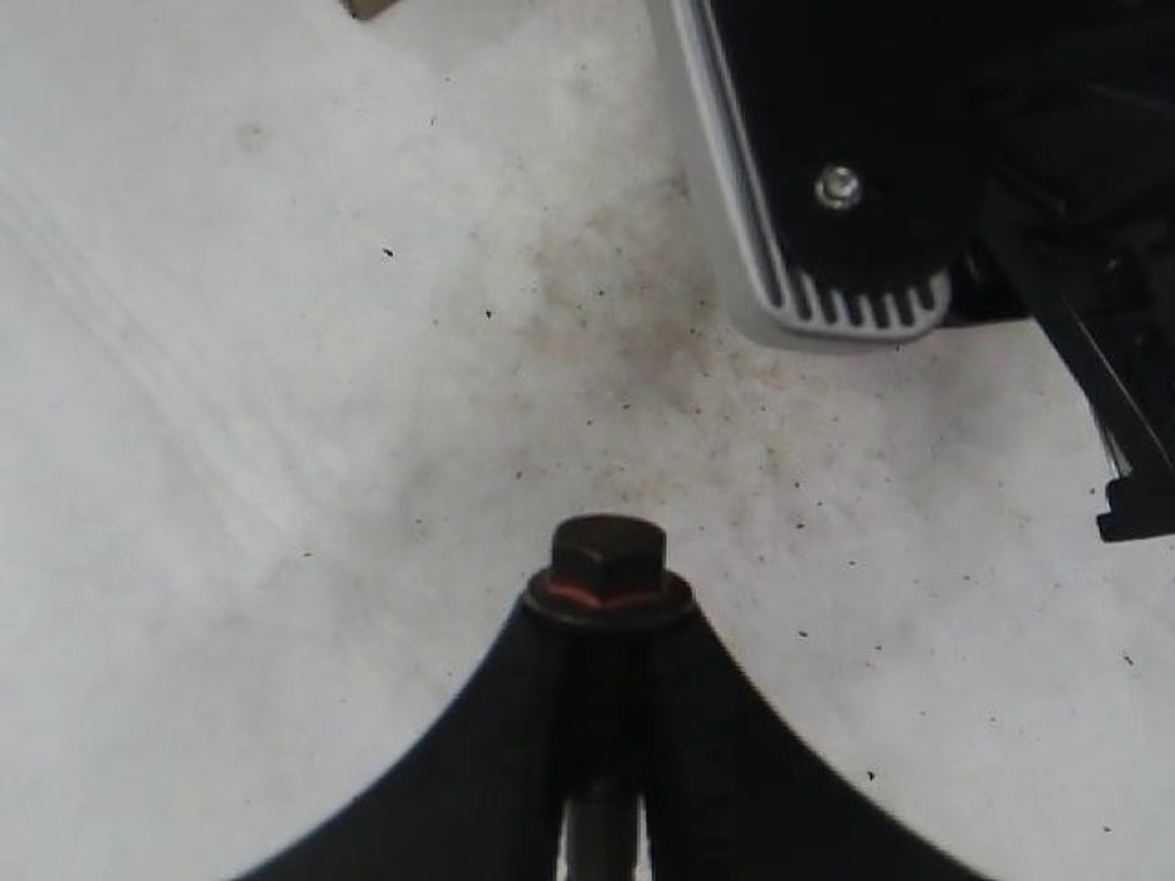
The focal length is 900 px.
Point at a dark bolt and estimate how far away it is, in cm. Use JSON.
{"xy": [606, 558], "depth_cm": 10.2}
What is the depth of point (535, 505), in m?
0.249
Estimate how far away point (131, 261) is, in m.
0.254
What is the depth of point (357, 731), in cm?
23.6
